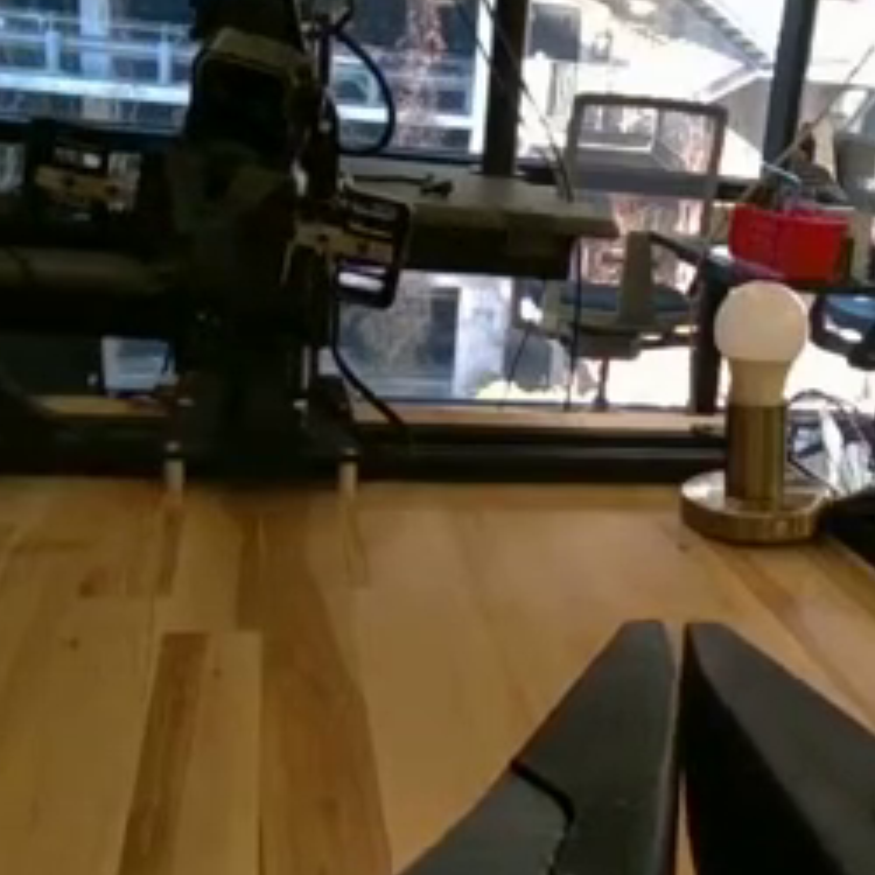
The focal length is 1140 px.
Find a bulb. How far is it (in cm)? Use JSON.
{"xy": [764, 316], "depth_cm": 70.9}
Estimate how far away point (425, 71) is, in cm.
320.0
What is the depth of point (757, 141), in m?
3.70
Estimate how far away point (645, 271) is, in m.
3.12
